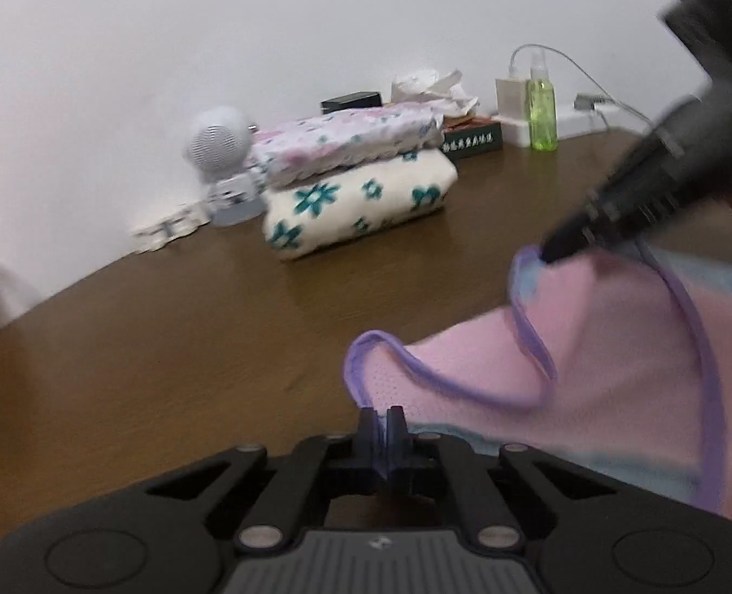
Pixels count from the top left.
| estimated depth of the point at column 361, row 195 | 296 millimetres. |
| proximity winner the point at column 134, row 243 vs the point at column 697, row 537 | The point at column 697, row 537. |
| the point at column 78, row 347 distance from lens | 299 millimetres. |
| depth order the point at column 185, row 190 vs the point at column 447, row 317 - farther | The point at column 185, row 190. |
